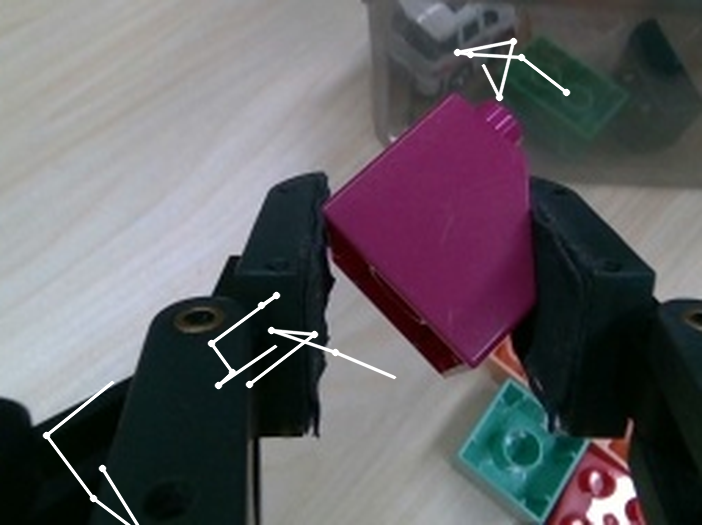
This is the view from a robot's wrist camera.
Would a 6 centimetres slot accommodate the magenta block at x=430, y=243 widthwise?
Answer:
yep
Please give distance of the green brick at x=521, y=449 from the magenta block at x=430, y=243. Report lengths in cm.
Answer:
13.6 centimetres
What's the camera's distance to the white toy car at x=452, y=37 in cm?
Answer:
18.0 centimetres
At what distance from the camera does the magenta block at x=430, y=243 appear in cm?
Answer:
9.1 centimetres
